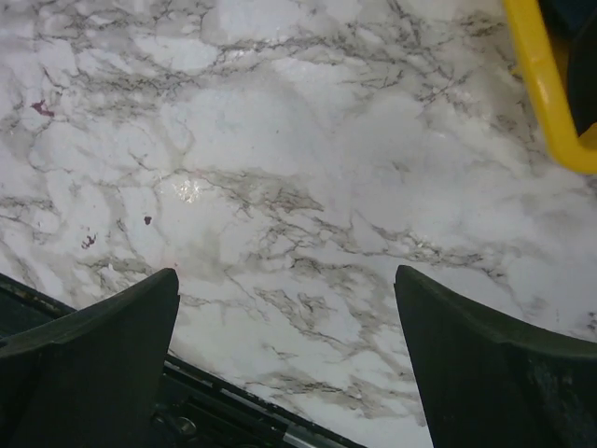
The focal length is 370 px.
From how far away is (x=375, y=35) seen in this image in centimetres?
24.8

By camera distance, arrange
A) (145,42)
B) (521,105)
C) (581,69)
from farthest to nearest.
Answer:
(145,42), (521,105), (581,69)

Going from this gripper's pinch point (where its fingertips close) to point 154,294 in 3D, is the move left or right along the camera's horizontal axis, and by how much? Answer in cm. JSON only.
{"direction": "left", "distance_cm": 4.3}

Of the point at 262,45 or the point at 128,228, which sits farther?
the point at 128,228

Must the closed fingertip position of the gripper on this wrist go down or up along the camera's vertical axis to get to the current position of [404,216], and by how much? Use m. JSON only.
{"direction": "up", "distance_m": 0.027}

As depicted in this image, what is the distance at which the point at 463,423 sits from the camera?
0.288 feet

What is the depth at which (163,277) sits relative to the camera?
133mm

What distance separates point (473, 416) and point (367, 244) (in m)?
0.209

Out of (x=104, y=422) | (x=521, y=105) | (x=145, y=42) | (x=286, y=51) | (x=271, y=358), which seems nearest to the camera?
(x=104, y=422)

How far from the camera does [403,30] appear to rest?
24.2 centimetres

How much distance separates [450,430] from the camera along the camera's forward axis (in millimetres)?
96

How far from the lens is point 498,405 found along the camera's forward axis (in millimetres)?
72

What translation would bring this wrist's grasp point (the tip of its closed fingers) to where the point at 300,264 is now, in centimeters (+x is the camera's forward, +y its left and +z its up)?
(16.2, -0.6, -1.3)

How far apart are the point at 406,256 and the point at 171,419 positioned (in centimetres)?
31.9

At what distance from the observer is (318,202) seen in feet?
0.956

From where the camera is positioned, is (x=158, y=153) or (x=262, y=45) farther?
(x=158, y=153)

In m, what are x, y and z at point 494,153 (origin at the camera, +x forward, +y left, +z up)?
(0.246, -0.131, 0.049)

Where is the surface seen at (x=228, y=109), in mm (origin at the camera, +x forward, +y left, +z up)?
(293, 58, 93)

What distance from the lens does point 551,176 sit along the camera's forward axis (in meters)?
0.240

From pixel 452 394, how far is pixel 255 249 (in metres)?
0.241

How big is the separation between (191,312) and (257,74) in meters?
0.230

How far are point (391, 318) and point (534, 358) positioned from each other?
0.249m

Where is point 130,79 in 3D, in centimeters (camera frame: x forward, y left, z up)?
(31.0, 14.6, 12.5)

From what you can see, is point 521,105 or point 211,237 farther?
point 211,237

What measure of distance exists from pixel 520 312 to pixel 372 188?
14.3cm

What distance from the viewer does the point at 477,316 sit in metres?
0.090

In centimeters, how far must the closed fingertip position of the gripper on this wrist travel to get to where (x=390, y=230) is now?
15.2
